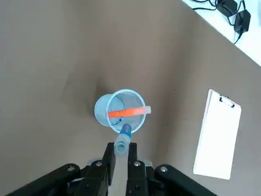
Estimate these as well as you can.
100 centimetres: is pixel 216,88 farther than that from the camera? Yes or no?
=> No
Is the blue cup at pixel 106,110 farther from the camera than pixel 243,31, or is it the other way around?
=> Pixel 243,31
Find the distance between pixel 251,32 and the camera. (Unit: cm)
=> 76.5 centimetres
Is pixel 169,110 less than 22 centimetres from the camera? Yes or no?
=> No
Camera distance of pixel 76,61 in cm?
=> 36.8 centimetres
